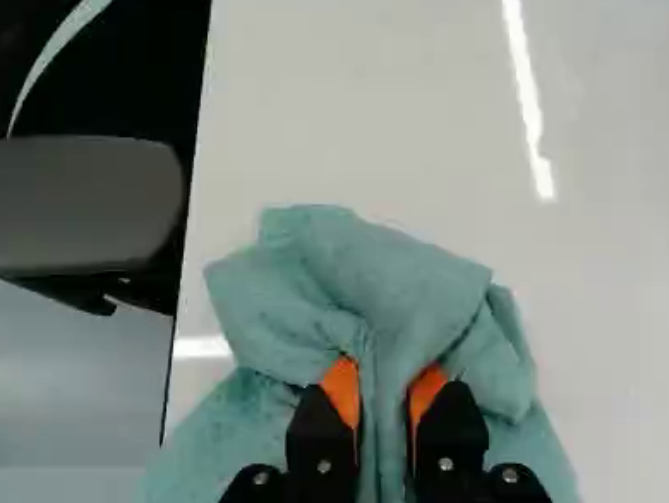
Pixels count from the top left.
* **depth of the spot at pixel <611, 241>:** 23 centimeters.
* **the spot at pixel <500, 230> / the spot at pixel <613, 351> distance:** 9 centimeters.
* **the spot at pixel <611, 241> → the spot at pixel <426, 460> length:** 19 centimeters.
